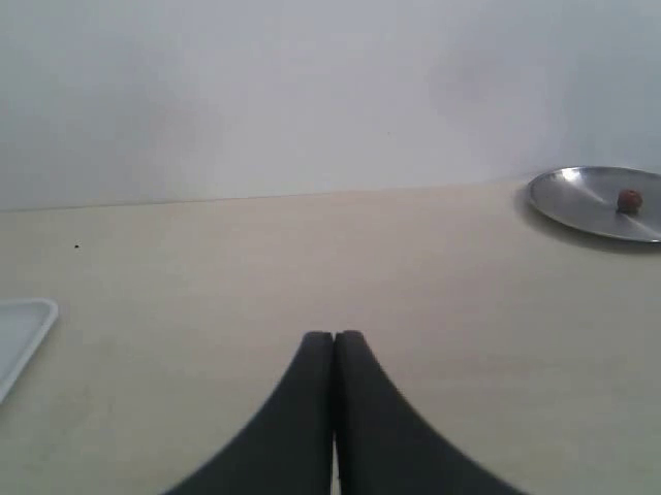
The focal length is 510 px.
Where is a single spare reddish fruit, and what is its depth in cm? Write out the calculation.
Location: (629, 201)
Edges: (626, 215), (632, 190)
Size in pixels = √((632 - 626)² + (215 - 190)²) = 26 px
Actual size ≈ 2.9 cm
Depth = focal length × actual size / size in pixels = 510 × 2.9 / 26 = 56.9 cm
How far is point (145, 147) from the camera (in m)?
0.65
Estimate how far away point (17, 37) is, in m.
0.57
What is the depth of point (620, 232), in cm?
54.0
